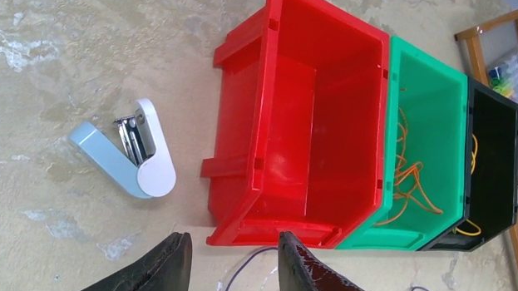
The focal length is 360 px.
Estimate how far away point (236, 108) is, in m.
0.265
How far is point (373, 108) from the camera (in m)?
0.282
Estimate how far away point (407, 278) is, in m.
0.421
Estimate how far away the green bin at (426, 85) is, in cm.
34.1
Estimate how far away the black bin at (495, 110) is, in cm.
41.7
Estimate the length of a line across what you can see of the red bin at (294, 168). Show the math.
Actual size ≈ 12.9 cm
Opposite edges: (220, 109), (384, 117)
Size in the image = √((384 − 220)² + (117 − 109)²) = 164 px
